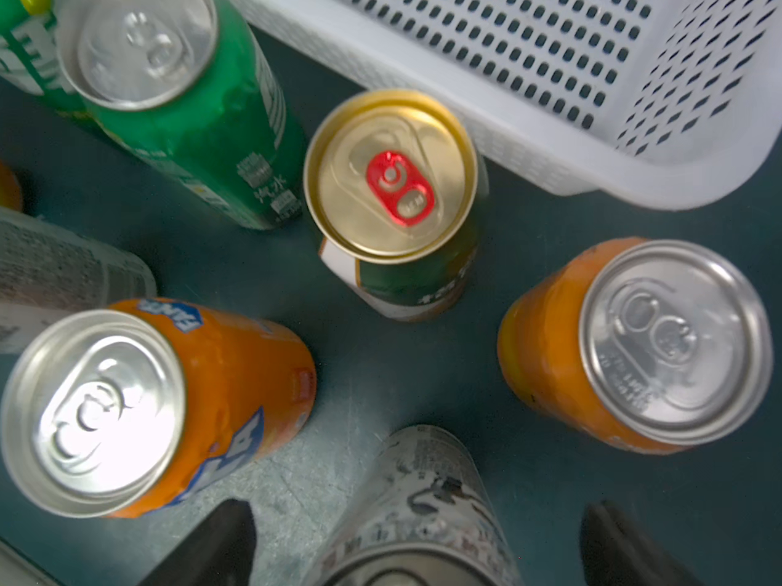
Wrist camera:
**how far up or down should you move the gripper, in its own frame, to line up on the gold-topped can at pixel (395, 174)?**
Move the gripper 6.1 cm up.

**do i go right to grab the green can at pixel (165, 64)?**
no

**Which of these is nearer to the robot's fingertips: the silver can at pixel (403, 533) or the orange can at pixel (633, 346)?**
That's the silver can.

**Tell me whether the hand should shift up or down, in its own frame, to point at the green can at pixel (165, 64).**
Move the gripper up.

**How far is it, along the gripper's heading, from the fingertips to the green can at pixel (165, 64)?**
9.0 cm.

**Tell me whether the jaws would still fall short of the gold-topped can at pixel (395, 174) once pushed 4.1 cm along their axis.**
yes

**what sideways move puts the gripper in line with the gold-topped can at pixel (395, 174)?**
0.5 cm left.

